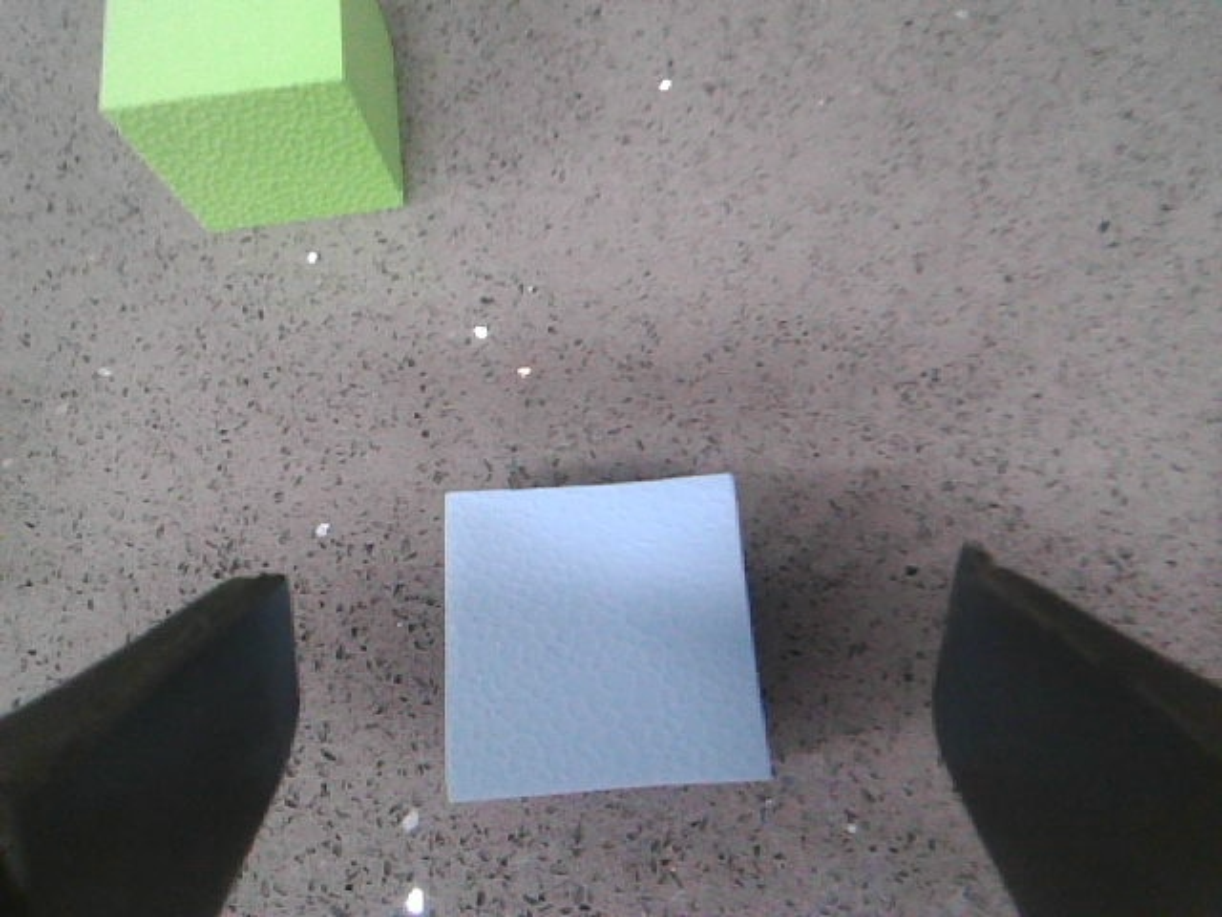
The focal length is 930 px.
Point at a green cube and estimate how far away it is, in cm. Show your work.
Pixel: (260, 104)
Endpoints: (105, 115), (398, 115)
Size in the image = 398 - 105 = 293 px
Actual size ≈ 7.9 cm
Depth = focal length * actual size / size in the image = 930 * 7.9 / 293 = 25.1 cm
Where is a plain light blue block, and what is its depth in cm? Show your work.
Pixel: (600, 654)
Endpoints: (445, 648), (750, 626)
Size in the image = sqrt((750 - 445)^2 + (648 - 626)^2) = 306 px
Actual size ≈ 5.9 cm
Depth = focal length * actual size / size in the image = 930 * 5.9 / 306 = 17.9 cm
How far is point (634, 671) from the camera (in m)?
0.179
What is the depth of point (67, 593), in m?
0.251
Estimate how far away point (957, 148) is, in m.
0.284
